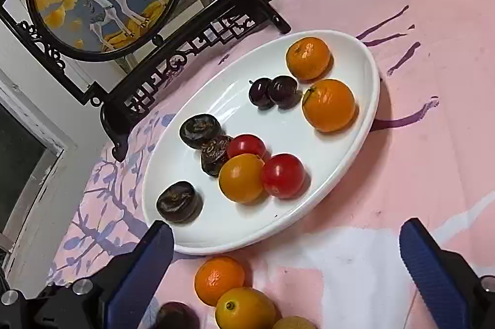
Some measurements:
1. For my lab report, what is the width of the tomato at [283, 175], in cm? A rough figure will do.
roughly 3cm
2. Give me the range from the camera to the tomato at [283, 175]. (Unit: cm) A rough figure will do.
It's about 20cm away.
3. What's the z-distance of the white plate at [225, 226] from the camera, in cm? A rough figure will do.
23cm.
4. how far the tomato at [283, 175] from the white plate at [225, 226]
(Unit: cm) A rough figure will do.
7cm
